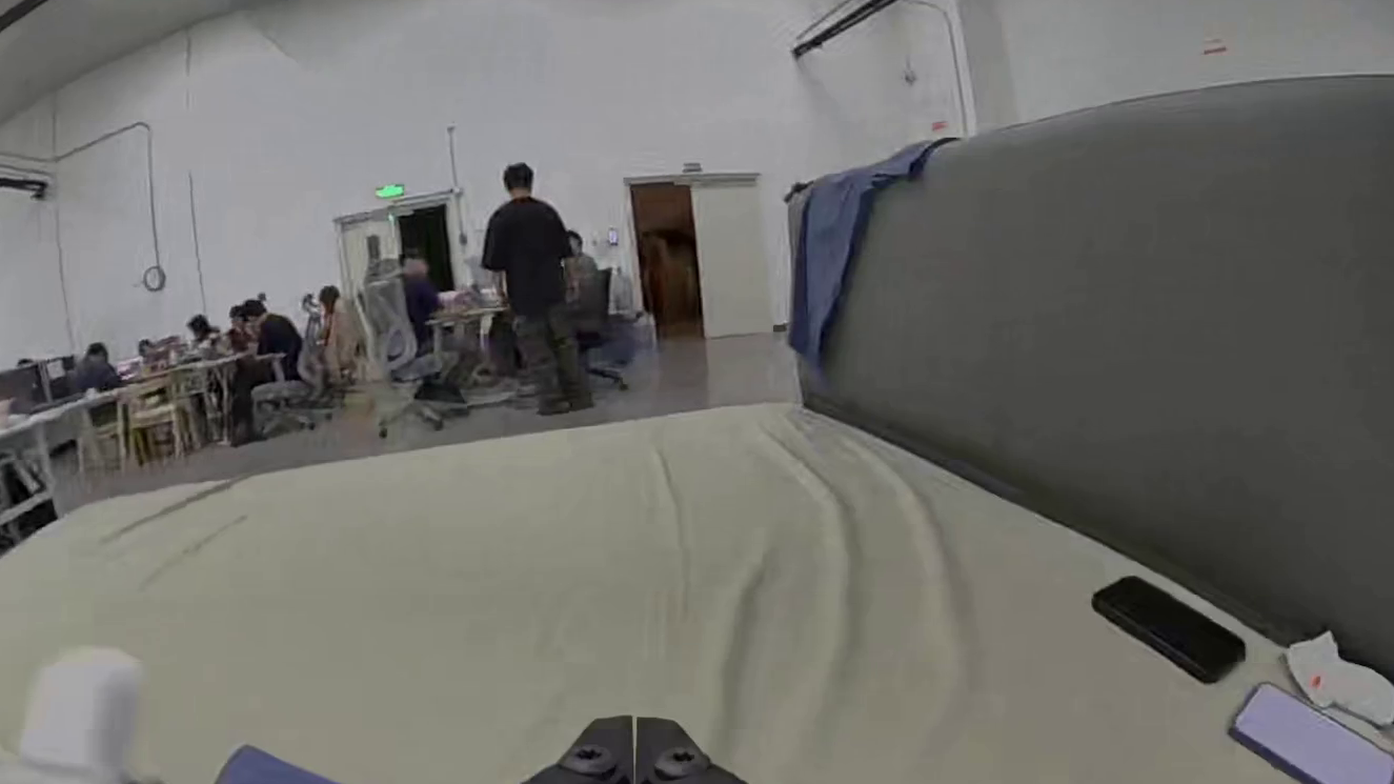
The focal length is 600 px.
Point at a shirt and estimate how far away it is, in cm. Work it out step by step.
Pixel: (522, 238)
Endpoints: (483, 252), (564, 259)
Size in the image = sqrt((564 - 483)^2 + (259 - 252)^2) = 81 px
True size ≈ 51.1 cm
Depth = focal length * true size / size in the image = 600 * 51.1 / 81 = 378.5 cm
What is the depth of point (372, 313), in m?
3.713
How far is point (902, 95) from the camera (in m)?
6.840
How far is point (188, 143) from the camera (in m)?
5.551
